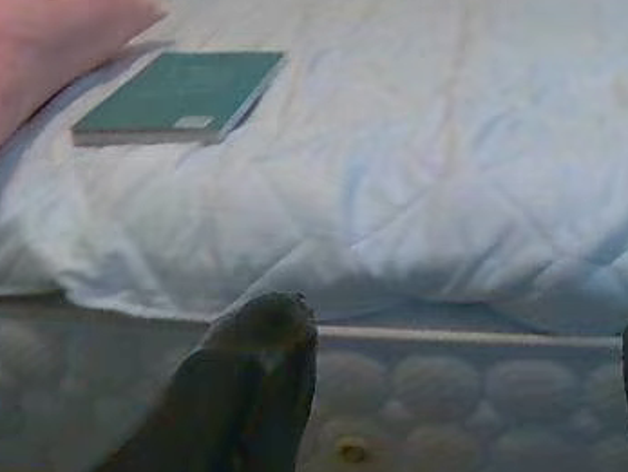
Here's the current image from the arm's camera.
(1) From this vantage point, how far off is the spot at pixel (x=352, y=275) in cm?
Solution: 51.9 centimeters
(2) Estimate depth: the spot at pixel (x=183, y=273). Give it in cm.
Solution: 58.2 centimeters
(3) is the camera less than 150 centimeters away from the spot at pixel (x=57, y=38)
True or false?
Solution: true
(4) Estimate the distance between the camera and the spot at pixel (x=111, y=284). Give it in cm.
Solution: 60.0 centimeters
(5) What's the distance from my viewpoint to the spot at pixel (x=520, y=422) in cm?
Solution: 52.4 centimeters
